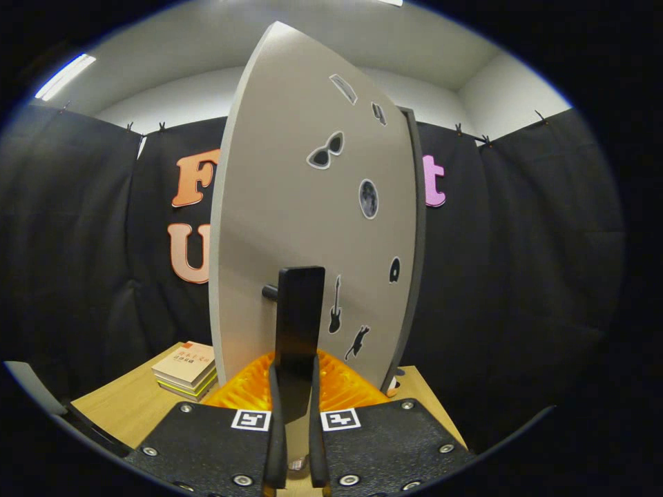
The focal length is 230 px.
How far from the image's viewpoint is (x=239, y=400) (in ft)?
0.24

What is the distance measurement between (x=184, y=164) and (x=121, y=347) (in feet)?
3.35

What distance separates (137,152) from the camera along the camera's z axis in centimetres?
75.7

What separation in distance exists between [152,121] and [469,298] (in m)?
1.99

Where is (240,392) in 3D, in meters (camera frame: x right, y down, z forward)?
(-0.039, 0.077, 0.079)

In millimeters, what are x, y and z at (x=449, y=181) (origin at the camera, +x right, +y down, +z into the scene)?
(507, -322, 820)

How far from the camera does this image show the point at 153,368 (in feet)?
1.28

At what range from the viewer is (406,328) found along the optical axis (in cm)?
32.7

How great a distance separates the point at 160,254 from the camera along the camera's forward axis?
0.77 metres

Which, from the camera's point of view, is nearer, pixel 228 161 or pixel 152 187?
pixel 228 161

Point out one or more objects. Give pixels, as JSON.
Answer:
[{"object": "leaping cat", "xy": [357, 341]}, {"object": "light wooden table", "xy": [130, 407]}, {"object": "shoe cabinet door", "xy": [295, 201]}, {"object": "dark upright handle", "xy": [300, 324]}, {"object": "guitar", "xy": [335, 315]}, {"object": "round moon-like disc", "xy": [369, 199]}]

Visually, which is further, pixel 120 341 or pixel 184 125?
pixel 184 125

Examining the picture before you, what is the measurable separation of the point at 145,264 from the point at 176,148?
66.2cm

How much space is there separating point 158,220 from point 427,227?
112.6 centimetres

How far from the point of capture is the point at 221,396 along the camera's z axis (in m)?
0.07

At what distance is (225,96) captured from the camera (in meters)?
0.87

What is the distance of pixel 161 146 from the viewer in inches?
31.49

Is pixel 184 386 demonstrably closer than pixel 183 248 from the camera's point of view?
Yes
